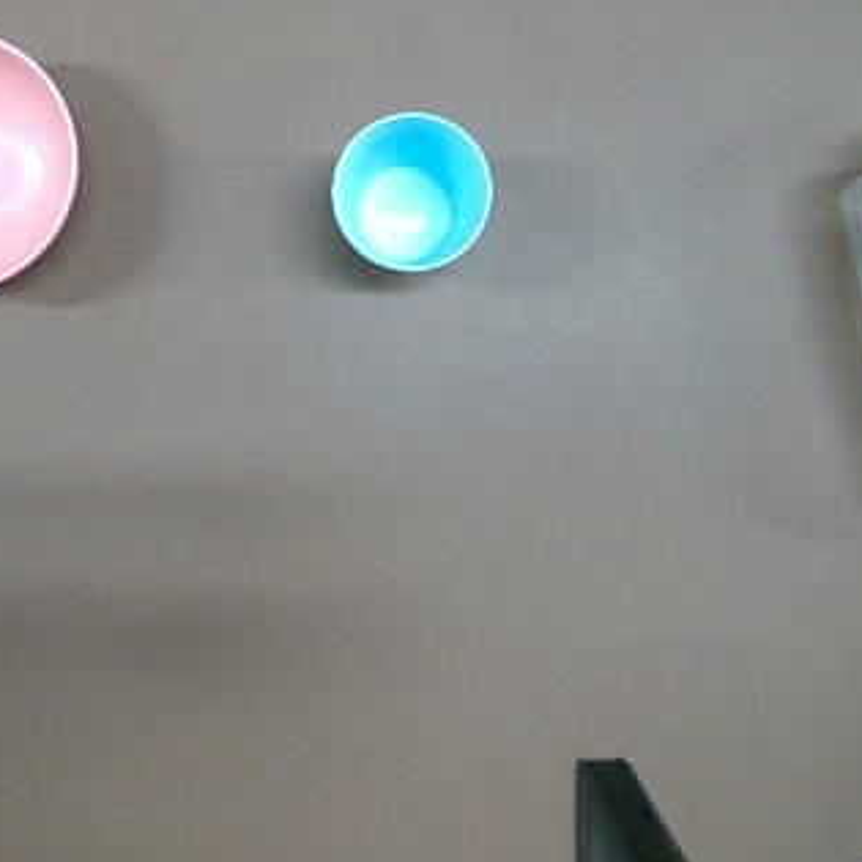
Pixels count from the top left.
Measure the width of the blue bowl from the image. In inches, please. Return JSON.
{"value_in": 3.2}
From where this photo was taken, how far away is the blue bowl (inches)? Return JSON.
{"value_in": 23.0}
